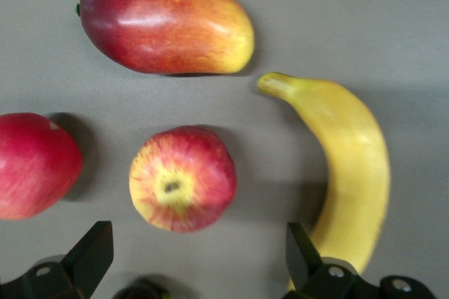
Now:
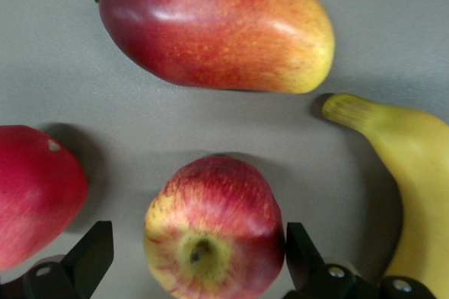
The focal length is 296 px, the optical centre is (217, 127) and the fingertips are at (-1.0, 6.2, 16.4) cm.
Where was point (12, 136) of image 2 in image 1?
[22, 118]
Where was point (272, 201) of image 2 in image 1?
[224, 149]
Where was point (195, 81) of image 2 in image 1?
[151, 68]
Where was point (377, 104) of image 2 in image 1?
[294, 77]
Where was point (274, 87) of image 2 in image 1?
[210, 68]
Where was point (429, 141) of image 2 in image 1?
[332, 101]
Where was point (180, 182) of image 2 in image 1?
[155, 136]
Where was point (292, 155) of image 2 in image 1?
[240, 123]
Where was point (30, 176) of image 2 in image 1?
[36, 144]
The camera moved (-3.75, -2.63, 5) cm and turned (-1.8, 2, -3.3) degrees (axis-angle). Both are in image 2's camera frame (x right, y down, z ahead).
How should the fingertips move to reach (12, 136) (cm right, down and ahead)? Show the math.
In image 1: (22, 118)
Lens distortion: small
With the camera's turn undone = (22, 118) rotated by (1.8, -2, 3.3) degrees = (8, 97)
Shift in y = 97 - 136 = -39 px
Pixels from centre = 97 - 127 = -30 px
Depth = (focal length × move down - pixels from centre × move ahead) / shift = (296 × (-2.63) - (-30) × 5) / (-39) = (-778.48 - (-150)) / (-39) = -628.48 / (-39) = 16.1 cm
Right of the camera ≈ -11.3 cm
Down from the camera ≈ 0.5 cm
Offset = (right, down, depth) - fingertips = (-11.3, 0.5, 16.1) - (-1.0, 6.2, 16.4) = (-10.3, -5.7, -0.3) cm
Would closing now pinch that exact spot? no
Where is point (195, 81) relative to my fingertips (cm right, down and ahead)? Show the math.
In image 1: (151, 68)
Lens distortion: small
With the camera's turn undone = (151, 68) rotated by (1.8, -2, 3.3) degrees = (143, 54)
Shift in x = 143 - 195 = -52 px
Pixels from centre = 143 - 217 = -74 px
Depth = (focal length × move right - pixels from centre × move ahead) / shift = (296 × (-3.75) - (-74) × 5) / (-52) = (-1110 - (-370)) / (-52) = -740 / (-52) = 14.2 cm
Right of the camera = (x - centre x) × depth / focal length = (195 - 217) × 14.2 / 296 = -1.1 cm
Down from the camera = (y - centre y) × depth / focal length = (81 - 127) × 14.2 / 296 = -2.2 cm
Offset = (right, down, depth) - fingertips = (-1.1, -2.2, 14.2) - (-1.0, 6.2, 16.4) = (-0.1, -8.4, -2.2) cm
Would closing now pinch that exact spot? no
